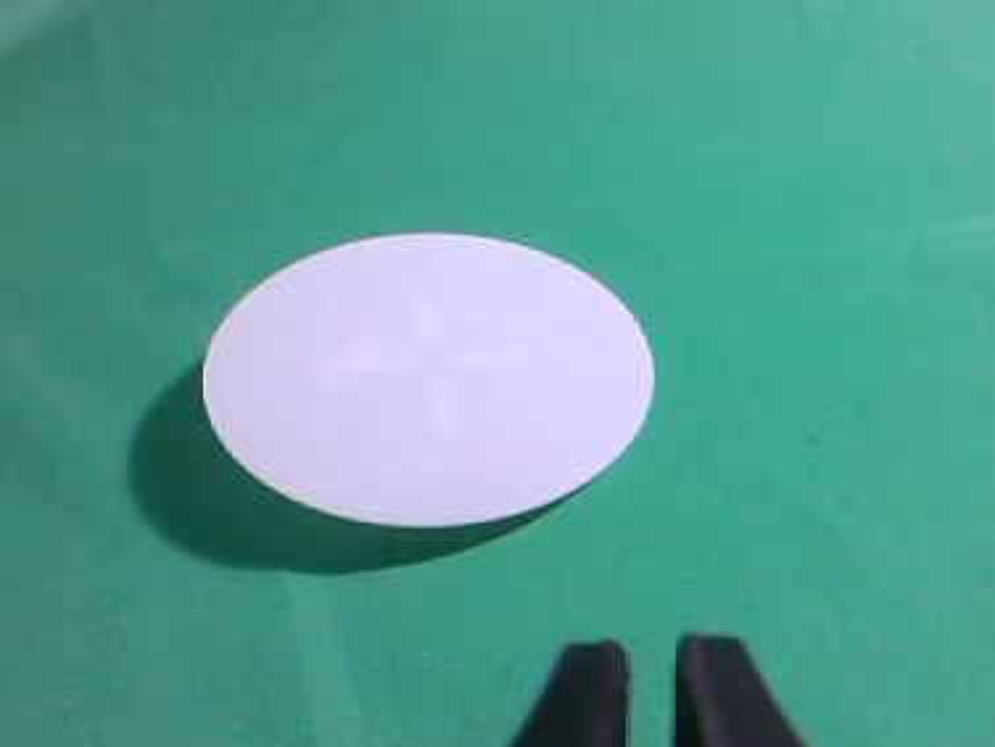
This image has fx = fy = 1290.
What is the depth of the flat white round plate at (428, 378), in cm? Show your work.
Physical size ≈ 11.7 cm
Edge pixels: (204, 380), (653, 380)
Size in the image = 653 - 204 = 449 px
Distance from the camera = focal length × physical size / size in the image = 1290 × 11.7 / 449 = 33.6 cm
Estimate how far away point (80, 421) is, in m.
0.344
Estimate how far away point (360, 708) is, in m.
0.268
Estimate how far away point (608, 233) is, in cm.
40.5
